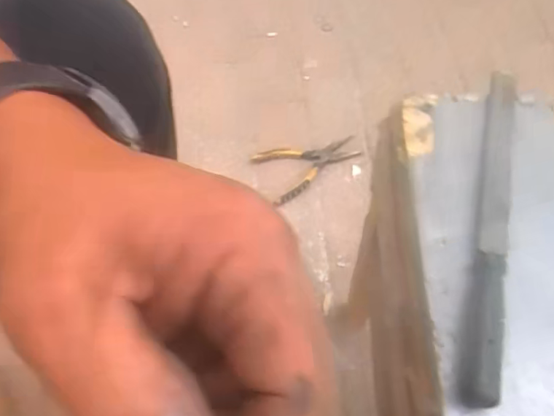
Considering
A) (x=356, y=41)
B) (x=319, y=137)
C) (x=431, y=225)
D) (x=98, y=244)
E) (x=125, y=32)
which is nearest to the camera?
(x=98, y=244)

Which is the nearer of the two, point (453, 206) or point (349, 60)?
point (453, 206)

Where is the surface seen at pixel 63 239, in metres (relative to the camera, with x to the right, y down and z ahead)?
(-0.053, 0.008, 0.126)

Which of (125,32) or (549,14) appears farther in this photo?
(549,14)

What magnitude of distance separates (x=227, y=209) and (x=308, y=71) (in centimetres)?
90.6

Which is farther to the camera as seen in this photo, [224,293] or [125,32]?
[125,32]

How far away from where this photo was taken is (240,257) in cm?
12.8

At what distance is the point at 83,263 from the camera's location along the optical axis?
123mm

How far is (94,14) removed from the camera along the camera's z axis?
0.371 metres

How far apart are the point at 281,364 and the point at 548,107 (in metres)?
0.306

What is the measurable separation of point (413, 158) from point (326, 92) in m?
0.672

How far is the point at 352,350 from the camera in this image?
70.5 centimetres

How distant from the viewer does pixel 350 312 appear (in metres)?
0.734

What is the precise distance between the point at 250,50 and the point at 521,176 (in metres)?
0.859

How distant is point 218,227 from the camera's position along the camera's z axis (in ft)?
0.426

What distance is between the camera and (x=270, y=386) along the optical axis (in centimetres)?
12.5

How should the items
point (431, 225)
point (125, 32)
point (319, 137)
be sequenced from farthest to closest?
point (319, 137) → point (125, 32) → point (431, 225)

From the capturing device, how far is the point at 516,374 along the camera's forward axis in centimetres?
25.5

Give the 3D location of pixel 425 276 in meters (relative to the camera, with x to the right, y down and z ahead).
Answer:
(0.083, 0.039, 0.283)

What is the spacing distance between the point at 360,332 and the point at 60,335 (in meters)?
0.635

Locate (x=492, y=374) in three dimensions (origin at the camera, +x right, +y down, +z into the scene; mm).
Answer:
(101, 78, 238)

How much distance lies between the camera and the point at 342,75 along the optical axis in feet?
3.201

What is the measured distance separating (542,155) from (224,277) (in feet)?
0.897
